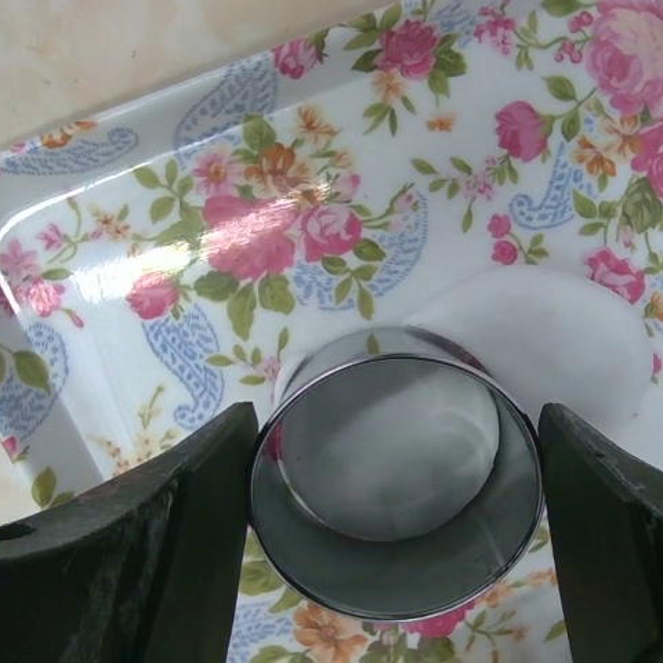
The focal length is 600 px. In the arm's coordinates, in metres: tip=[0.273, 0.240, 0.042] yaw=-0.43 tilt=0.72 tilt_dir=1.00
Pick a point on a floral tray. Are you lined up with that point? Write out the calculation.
Floral tray: pixel (460, 137)
Going straight down, the gripper lands at: (398, 404)
Offset right in the image: about 0.018 m
Offset up in the image: about 0.071 m
Image right, in the arm's axes = (cos(yaw), sin(yaw)) = (cos(-0.43), sin(-0.43)) = (0.909, -0.417)
Image up, in the arm's axes = (-sin(yaw), cos(yaw)) = (0.417, 0.909)
Move = offset right * image right + offset up * image up = 0.018 * (0.909, -0.417) + 0.071 * (0.417, 0.909) = (0.046, 0.057) m
New position = tip + move = (0.273, 0.240) + (0.046, 0.057) = (0.319, 0.297) m
Length of the move = sqrt(0.046^2 + 0.057^2) = 0.073 m
Lined up (within 0.02 m)? 0.073 >= 0.02, so no
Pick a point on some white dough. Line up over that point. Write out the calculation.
White dough: pixel (554, 334)
Going straight down, the gripper lands at: (398, 404)
Offset right in the image: about 0.047 m
Offset up in the image: about 0.016 m
Image right, in the arm's axes = (cos(yaw), sin(yaw)) = (cos(-0.43), sin(-0.43)) = (0.909, -0.417)
Image up, in the arm's axes = (-sin(yaw), cos(yaw)) = (0.417, 0.909)
Move = offset right * image right + offset up * image up = 0.047 * (0.909, -0.417) + 0.016 * (0.417, 0.909) = (0.049, -0.005) m
New position = tip + move = (0.273, 0.240) + (0.049, -0.005) = (0.322, 0.235) m
Length of the move = sqrt(0.049^2 + (-0.005)^2) = 0.049 m
Lined up before moving (within 0.02 m)? 0.049 >= 0.02, so no
